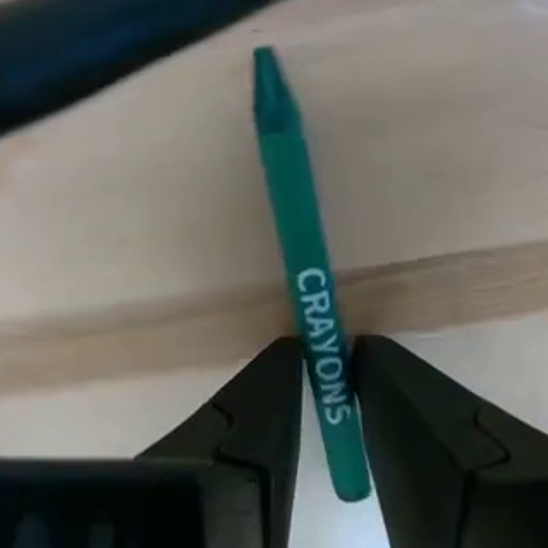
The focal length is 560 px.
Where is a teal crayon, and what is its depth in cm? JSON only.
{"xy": [286, 155], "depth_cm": 8.9}
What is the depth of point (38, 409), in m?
0.104
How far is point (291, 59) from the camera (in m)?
0.088
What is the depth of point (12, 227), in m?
0.096
